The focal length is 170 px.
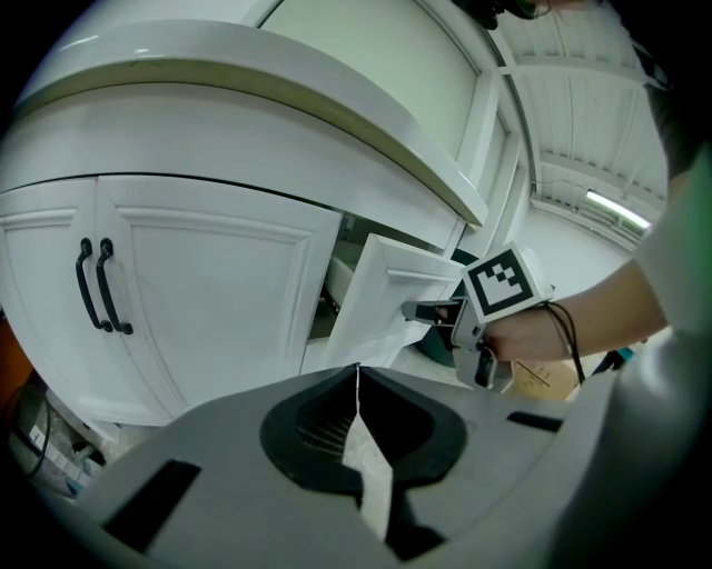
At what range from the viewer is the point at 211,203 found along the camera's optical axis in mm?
128

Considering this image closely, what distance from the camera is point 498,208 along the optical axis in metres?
1.653

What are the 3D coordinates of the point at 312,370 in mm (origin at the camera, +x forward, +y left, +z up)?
(344, 97, -193)

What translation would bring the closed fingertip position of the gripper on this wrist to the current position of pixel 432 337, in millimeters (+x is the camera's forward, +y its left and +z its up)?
(877, -478, -285)

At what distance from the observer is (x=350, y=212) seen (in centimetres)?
21.8

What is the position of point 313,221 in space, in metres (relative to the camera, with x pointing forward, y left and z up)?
(0.196, 0.052, 0.077)

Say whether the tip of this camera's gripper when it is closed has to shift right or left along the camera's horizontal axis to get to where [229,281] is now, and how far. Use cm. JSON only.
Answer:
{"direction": "left", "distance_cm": 15.9}

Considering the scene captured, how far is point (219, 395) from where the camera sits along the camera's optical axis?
23.6 cm

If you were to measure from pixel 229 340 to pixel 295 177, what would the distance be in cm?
23.7

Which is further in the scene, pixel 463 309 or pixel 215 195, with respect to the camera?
pixel 463 309

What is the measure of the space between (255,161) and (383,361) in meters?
0.580

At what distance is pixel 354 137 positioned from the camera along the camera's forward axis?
166 mm

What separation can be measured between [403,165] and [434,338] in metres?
1.020

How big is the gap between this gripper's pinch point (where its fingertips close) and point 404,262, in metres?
0.142

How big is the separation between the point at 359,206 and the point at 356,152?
0.228 ft

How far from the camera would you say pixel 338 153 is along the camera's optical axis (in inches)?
6.65

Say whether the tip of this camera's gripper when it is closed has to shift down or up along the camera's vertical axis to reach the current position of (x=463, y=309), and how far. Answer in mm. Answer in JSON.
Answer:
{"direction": "up", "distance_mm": 24}

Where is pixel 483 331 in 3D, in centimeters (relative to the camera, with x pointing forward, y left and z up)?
(15.5, -14.0, -5.2)

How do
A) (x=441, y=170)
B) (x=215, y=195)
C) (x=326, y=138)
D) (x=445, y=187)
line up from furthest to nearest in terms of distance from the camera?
(x=445, y=187)
(x=441, y=170)
(x=326, y=138)
(x=215, y=195)

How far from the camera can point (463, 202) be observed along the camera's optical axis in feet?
0.912

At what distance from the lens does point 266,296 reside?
0.688ft

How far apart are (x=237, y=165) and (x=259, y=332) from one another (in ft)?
0.720

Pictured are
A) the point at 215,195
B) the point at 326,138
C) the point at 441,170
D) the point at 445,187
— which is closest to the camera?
the point at 215,195

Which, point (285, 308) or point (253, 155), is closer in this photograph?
point (253, 155)

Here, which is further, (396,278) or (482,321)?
(396,278)

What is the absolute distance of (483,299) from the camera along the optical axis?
0.493 feet

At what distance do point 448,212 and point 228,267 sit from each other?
41.2 cm
